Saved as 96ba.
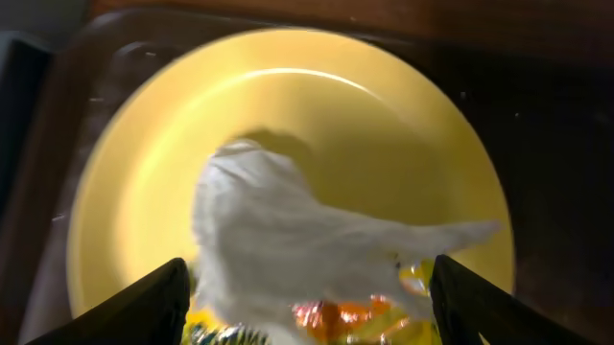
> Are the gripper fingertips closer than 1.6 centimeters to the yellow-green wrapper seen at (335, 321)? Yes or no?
no
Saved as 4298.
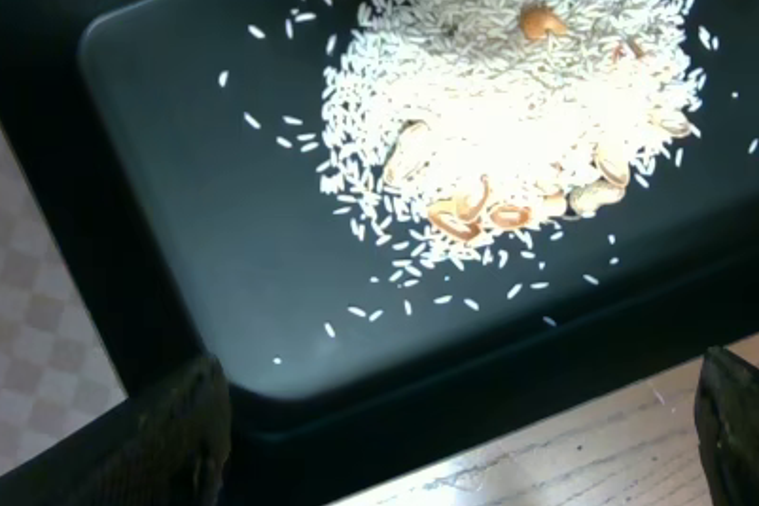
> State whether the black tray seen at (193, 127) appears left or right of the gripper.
left
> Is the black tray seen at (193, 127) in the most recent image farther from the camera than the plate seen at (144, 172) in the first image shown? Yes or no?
yes
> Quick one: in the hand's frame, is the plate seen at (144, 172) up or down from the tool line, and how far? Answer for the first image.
0.6 centimeters up
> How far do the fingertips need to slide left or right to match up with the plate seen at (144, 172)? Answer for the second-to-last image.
8.0 centimeters to the left
